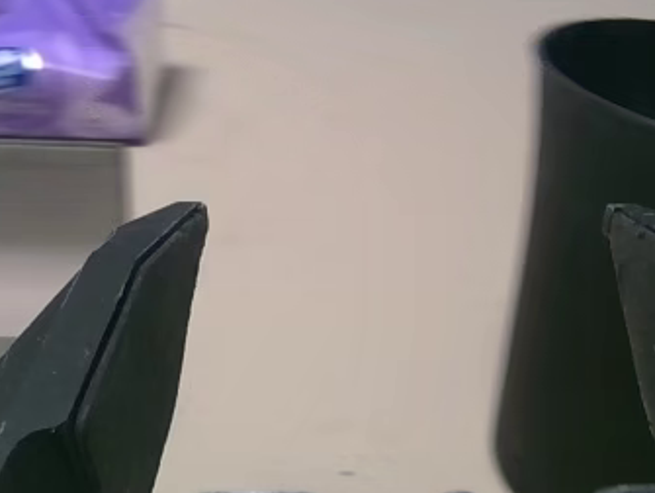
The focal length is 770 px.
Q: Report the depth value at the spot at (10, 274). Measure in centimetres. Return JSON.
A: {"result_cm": 27}
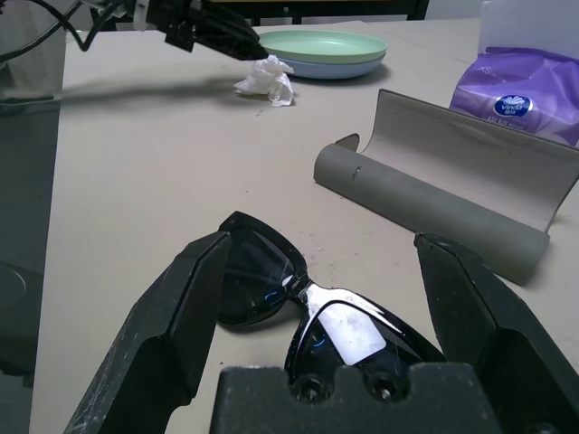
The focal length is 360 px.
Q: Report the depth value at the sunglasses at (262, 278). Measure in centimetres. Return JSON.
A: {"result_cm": 17}
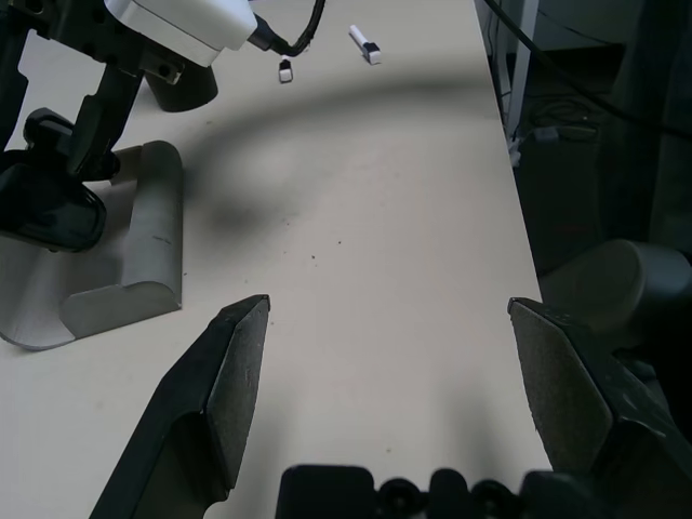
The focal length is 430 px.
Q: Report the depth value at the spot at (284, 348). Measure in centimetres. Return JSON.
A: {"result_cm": 20}
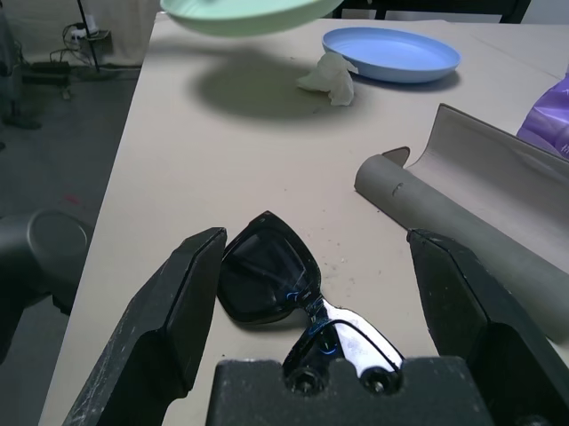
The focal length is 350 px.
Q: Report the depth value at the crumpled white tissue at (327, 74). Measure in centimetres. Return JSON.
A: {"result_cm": 38}
